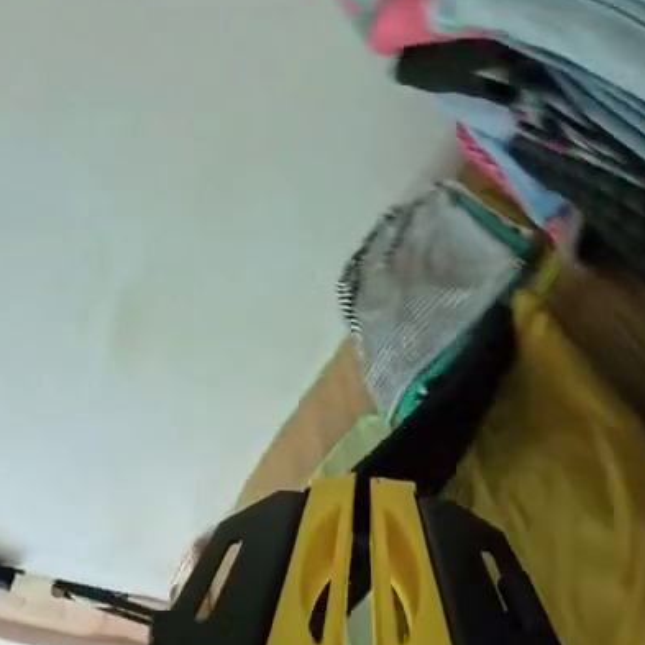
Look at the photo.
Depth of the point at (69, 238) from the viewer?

about 1.007 metres

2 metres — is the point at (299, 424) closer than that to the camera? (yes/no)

yes

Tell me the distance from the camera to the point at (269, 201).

about 1.020 metres

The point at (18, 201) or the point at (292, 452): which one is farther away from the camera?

the point at (292, 452)

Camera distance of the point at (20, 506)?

about 1.500 metres

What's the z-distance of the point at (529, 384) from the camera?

about 0.402 metres

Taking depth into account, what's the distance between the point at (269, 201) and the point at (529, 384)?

about 0.756 metres

